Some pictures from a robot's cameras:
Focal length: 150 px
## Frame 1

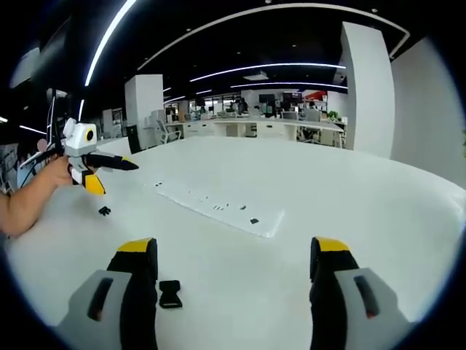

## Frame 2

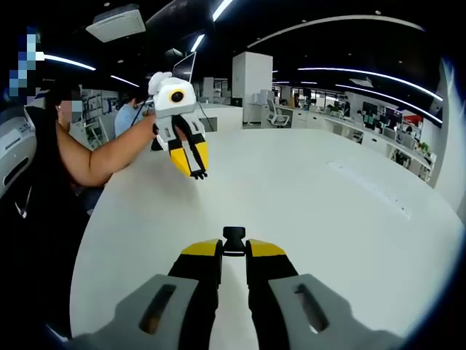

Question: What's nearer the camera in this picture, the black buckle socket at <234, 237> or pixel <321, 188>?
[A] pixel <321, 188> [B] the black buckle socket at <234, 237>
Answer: [B]

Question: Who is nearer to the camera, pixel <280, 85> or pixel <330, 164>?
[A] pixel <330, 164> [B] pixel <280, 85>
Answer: [A]

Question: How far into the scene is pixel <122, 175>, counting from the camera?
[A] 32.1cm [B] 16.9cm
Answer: [A]

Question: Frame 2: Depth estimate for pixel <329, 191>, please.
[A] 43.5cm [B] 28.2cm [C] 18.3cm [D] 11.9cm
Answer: [B]

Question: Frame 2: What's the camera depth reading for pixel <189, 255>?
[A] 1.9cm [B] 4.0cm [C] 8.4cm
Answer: [C]

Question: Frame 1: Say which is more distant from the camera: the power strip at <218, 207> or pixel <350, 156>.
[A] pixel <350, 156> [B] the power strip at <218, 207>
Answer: [A]

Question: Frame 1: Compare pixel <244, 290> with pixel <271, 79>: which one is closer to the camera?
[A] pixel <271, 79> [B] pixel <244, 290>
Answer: [B]

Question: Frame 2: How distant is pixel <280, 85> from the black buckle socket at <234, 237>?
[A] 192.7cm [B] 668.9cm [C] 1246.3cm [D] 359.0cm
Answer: [B]

